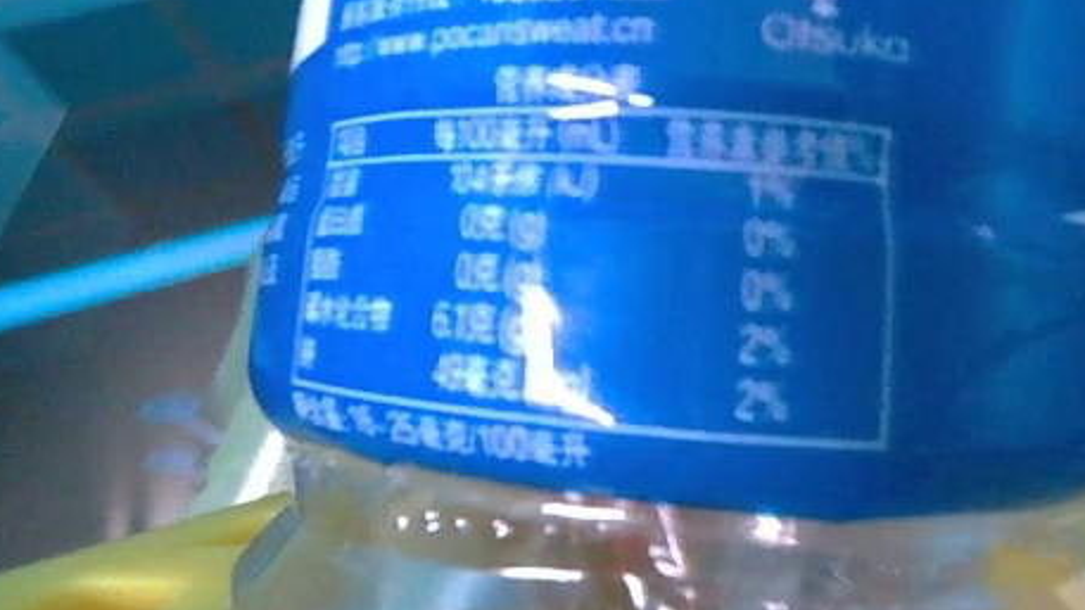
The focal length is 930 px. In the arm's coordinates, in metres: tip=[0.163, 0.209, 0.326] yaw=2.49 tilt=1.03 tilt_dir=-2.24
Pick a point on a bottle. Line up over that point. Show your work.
Bottle: at (701, 243)
Where the gripper would land: (679, 535)
Offset right in the image ≈ 0.001 m
Offset up in the image ≈ 0.009 m
Image right, in the arm's axes = (cos(yaw), sin(yaw)) = (cos(2.49), sin(2.49)) = (-0.795, 0.606)
Image up, in the arm's axes = (-sin(yaw), cos(yaw)) = (-0.606, -0.795)
Move = offset right * image right + offset up * image up = 0.001 * (-0.795, 0.606) + 0.009 * (-0.606, -0.795) = (-0.006, -0.007) m
New position = tip + move = (0.163, 0.209) + (-0.006, -0.007) = (0.157, 0.202) m
Length of the move = sqrt((-0.006)^2 + (-0.007)^2) = 0.009 m
Already lined up (within 0.02 m)? 0.009 < 0.02, so yes
